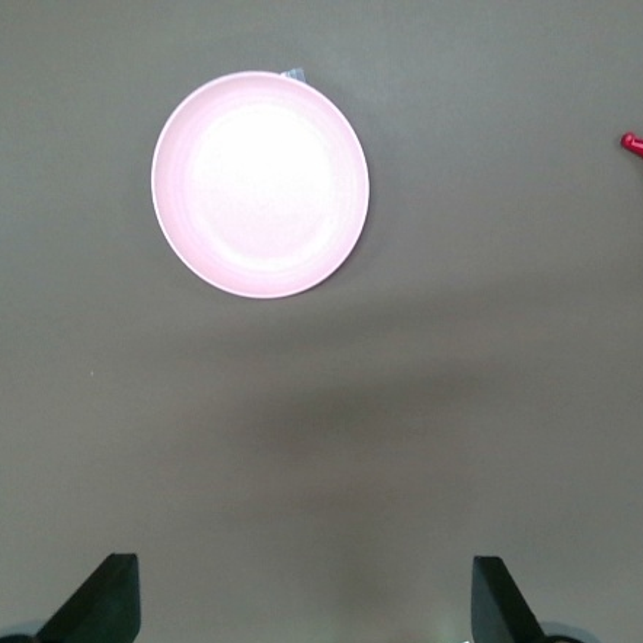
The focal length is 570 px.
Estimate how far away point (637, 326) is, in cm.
56.8
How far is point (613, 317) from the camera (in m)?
0.565
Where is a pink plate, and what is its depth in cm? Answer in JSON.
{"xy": [259, 170], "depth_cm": 52.6}
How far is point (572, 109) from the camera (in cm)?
51.2
